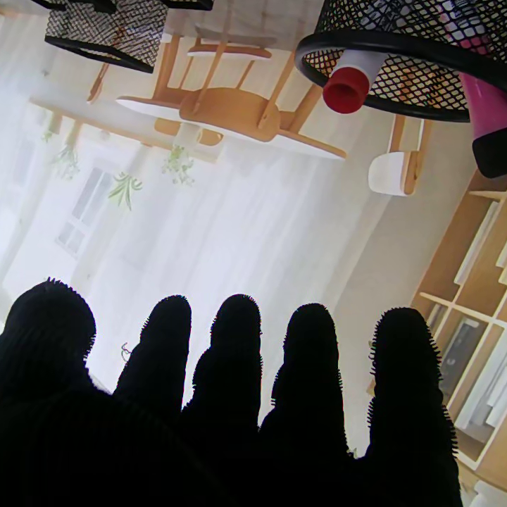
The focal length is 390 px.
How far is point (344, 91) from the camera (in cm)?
13.0
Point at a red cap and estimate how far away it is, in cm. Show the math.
Location: (345, 90)
Edges: (329, 79), (364, 101)
Apparent size = √((364 - 329)² + (101 - 79)²) = 41 px
Actual size ≈ 1.4 cm
Distance from the camera = focal length × actual size / apparent size = 390 × 1.4 / 41 = 13.3 cm
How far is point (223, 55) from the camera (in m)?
0.55
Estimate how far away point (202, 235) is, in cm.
51.6
